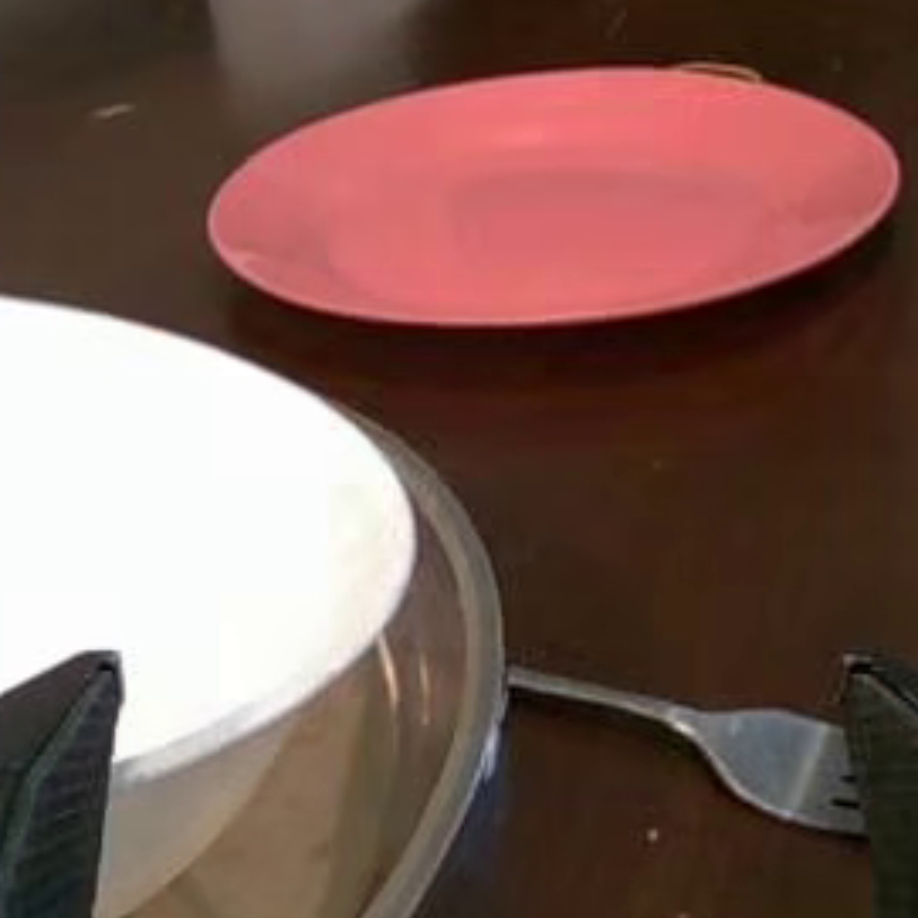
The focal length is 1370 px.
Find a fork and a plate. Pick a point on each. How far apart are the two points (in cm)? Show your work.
Fork: at (784, 760), depth ≈ 22.0 cm
Plate: at (557, 198), depth ≈ 43.8 cm
Offset in the image plane ≈ 14.2 cm
Depth offset = 43.8 - 22.0 = 21.8 cm
Straight-line distance = √(offset in the image plane² + depth offset²) = √(14.2² + 21.8²) = 26.0 cm
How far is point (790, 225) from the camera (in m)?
0.383
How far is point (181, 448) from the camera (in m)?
0.201
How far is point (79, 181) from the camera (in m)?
0.519
